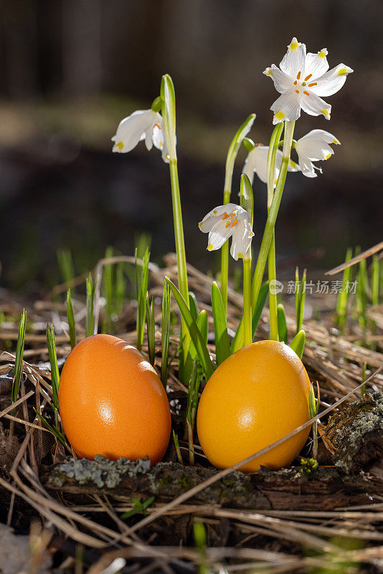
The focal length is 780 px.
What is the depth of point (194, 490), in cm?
28.4
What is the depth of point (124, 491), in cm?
29.1
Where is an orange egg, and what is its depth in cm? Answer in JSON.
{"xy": [113, 402], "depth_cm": 30.0}
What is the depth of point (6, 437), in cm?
32.0
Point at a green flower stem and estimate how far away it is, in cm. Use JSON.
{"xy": [176, 194], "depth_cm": 33.0}
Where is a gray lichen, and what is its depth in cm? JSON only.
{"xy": [98, 471], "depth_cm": 29.4}
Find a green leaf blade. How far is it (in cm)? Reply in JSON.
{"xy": [193, 331], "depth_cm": 32.1}
